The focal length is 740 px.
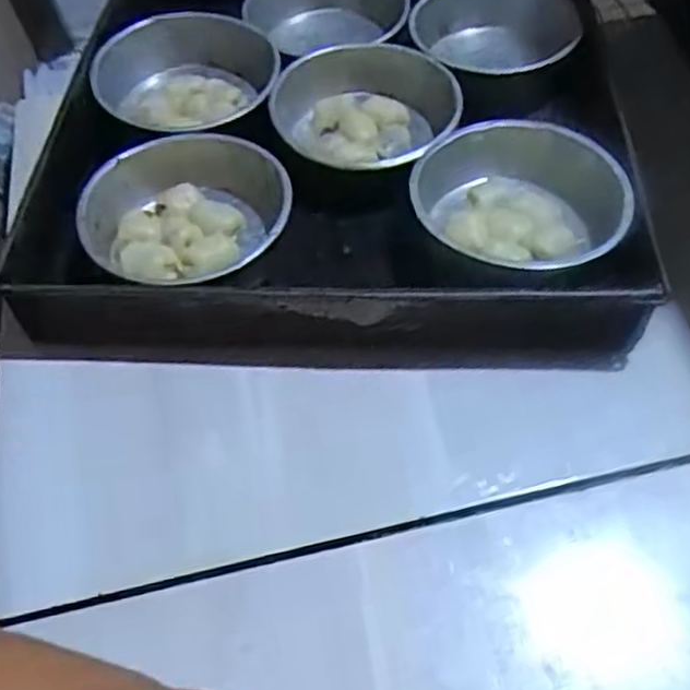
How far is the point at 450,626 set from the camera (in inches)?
16.65

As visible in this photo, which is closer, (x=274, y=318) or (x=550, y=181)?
(x=274, y=318)

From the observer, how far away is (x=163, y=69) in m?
0.727

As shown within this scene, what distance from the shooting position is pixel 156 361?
0.533m

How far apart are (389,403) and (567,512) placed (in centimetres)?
14.9

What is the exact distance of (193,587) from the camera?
0.441 meters

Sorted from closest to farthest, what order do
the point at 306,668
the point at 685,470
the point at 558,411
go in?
the point at 306,668
the point at 685,470
the point at 558,411

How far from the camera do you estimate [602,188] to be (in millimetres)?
599

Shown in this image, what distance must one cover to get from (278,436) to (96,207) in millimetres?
236

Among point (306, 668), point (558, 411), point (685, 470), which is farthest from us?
point (558, 411)

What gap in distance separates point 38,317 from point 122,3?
475 mm

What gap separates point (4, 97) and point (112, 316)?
1252mm

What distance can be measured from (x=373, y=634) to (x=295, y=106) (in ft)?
1.482

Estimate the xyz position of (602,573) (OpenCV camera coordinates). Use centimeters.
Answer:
(15.3, 13.6, 43.2)

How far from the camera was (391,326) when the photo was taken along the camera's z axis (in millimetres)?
506

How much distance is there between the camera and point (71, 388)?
0.554 m

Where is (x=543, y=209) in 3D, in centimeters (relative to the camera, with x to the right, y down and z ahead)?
(15.6, -10.7, 57.0)

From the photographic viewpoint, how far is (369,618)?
1.400 feet

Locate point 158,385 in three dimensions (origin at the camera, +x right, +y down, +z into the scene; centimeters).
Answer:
(-13.6, 3.0, 54.7)

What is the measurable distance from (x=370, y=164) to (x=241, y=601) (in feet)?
1.119

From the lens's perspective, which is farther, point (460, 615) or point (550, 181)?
point (550, 181)

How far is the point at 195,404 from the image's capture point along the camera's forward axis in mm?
554

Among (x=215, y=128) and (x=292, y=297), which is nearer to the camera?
(x=292, y=297)
